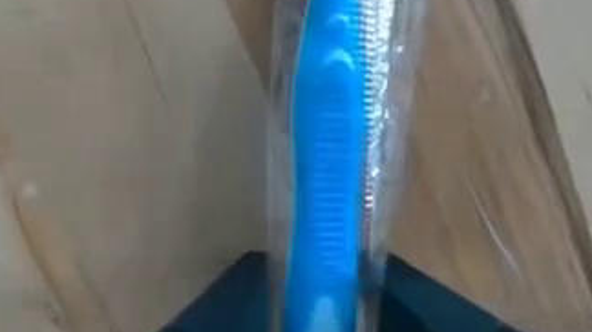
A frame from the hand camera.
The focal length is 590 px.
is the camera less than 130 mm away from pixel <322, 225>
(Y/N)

Y

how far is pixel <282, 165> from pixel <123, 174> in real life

29 mm

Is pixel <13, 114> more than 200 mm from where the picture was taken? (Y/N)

N

